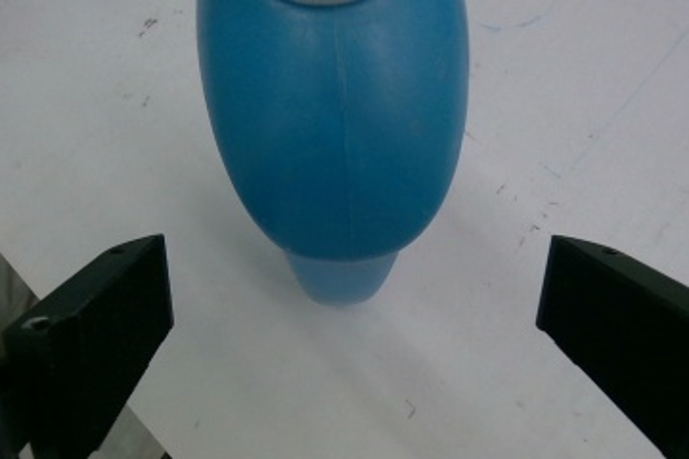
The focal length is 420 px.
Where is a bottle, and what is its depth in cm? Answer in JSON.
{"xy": [337, 144], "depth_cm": 7.1}
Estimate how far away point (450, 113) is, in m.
0.07
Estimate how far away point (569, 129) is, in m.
0.24
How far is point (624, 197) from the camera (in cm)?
22.8
